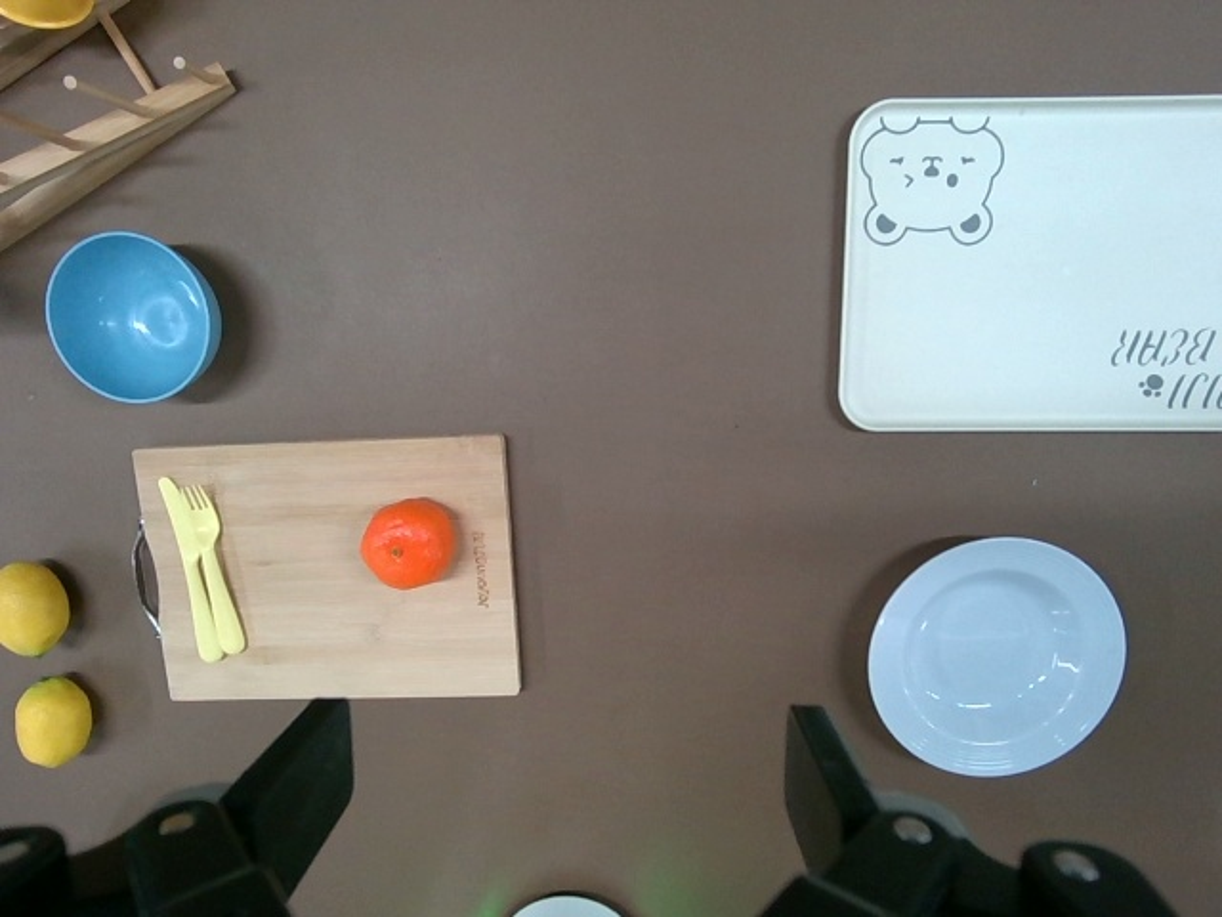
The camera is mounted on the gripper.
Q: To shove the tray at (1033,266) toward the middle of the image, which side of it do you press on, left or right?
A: right
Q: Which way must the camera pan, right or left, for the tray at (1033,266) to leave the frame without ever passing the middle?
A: left
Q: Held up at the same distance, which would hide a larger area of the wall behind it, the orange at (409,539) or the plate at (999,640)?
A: the plate
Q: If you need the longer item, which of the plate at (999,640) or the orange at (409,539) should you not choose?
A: the orange
